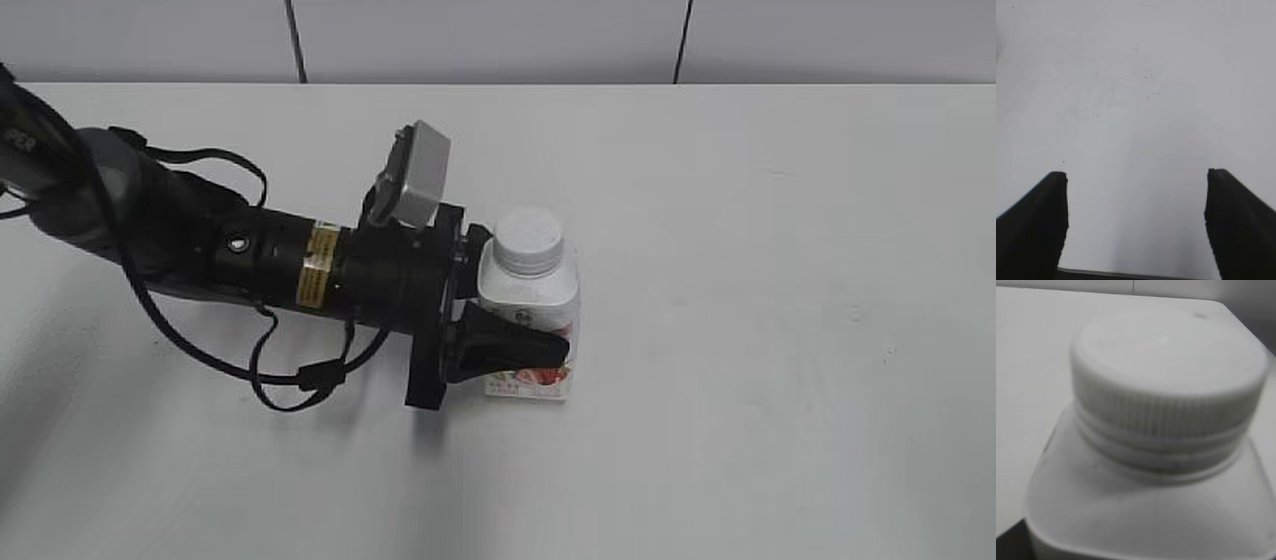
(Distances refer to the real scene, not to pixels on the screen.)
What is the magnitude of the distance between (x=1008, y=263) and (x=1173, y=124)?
36.3cm

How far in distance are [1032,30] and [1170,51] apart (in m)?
0.220

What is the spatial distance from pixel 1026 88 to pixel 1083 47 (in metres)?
0.112

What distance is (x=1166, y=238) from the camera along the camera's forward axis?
0.338 meters

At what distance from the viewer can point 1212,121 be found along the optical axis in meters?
0.427

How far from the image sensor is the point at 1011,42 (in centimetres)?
50.2

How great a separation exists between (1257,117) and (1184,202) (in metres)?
0.163

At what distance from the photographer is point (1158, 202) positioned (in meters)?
0.361

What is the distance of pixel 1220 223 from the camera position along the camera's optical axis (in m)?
0.105

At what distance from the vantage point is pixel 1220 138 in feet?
1.352

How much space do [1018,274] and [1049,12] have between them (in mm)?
544

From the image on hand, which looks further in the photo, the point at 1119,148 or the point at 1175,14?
the point at 1175,14

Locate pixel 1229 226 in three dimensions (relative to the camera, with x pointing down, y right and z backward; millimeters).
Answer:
(26, 28, -97)

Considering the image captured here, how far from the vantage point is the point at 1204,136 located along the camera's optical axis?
1.356ft

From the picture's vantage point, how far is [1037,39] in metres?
0.509

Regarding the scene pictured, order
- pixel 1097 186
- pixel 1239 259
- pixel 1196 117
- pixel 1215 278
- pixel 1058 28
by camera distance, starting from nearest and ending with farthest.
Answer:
pixel 1239 259
pixel 1215 278
pixel 1097 186
pixel 1196 117
pixel 1058 28

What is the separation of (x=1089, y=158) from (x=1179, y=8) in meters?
0.333

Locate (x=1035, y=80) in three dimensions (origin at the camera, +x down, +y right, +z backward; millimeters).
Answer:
(-84, -141, -460)

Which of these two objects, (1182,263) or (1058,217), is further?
(1182,263)

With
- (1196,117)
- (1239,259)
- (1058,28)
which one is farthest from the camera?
(1058,28)

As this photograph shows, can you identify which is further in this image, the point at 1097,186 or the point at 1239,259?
the point at 1097,186

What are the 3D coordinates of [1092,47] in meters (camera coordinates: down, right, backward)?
(-0.143, -0.068, -0.502)

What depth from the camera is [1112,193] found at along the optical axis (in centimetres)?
36.6
